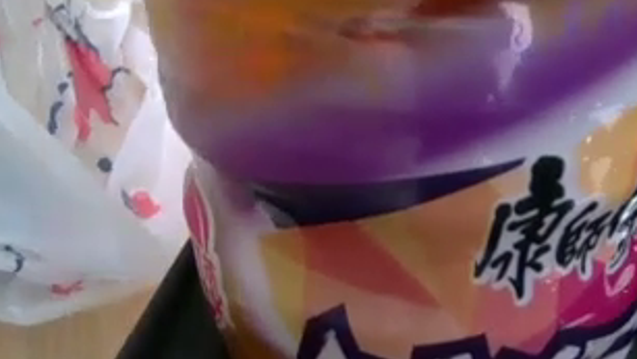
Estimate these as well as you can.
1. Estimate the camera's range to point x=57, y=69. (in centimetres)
The distance between the lens and point x=57, y=69 is 28.8 cm.
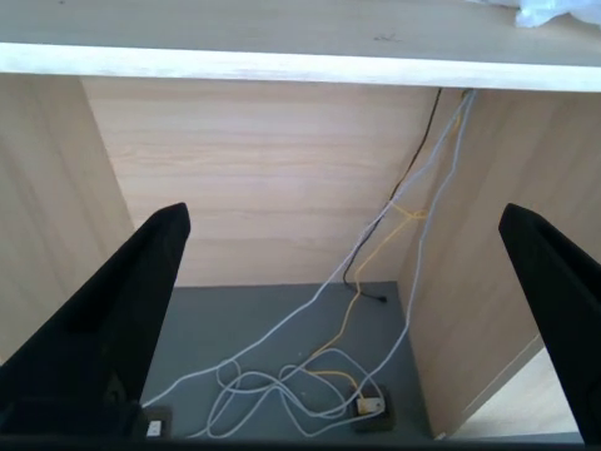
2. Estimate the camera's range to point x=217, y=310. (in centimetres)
The distance between the lens and point x=217, y=310 is 117.5 cm.
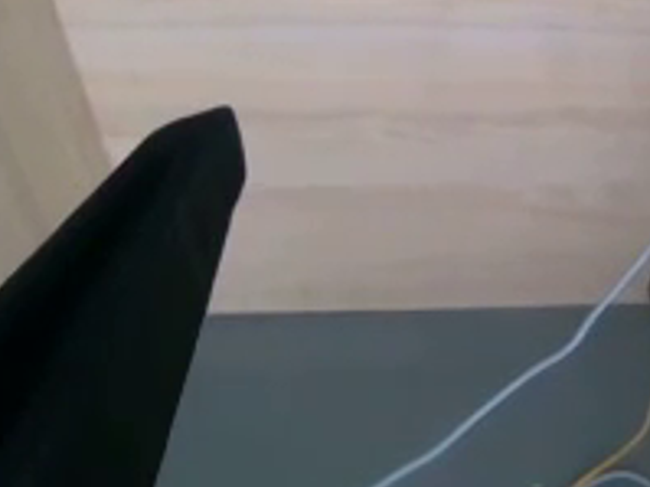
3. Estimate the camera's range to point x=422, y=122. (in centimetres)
The distance between the lens and point x=422, y=122 is 103.3 cm.
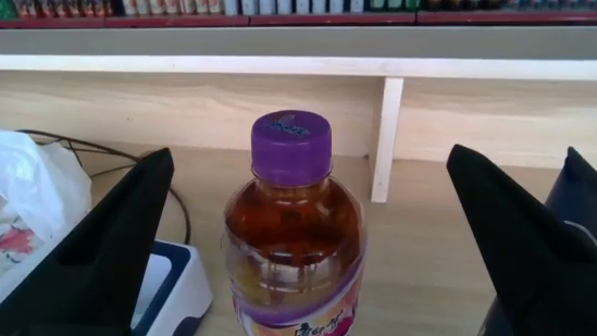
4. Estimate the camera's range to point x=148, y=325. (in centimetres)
The distance between the lens and point x=148, y=325 is 23.4 cm.
